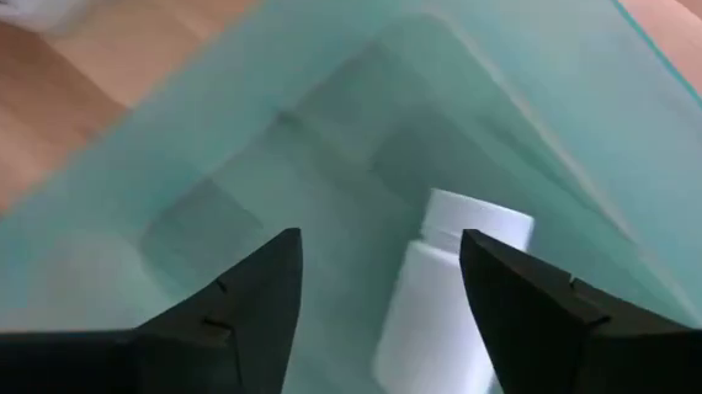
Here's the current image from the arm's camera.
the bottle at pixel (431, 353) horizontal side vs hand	Right.
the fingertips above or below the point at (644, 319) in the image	Above.
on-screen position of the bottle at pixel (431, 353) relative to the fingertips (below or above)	Below.
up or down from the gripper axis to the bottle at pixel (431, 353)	Down.
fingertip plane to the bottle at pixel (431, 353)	1.6 cm.
